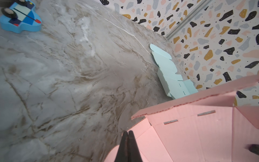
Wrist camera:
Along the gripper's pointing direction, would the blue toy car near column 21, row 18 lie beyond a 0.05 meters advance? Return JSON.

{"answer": true}

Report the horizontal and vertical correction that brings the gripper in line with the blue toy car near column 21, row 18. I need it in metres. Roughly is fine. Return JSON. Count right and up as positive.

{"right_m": -0.19, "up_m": 0.12}

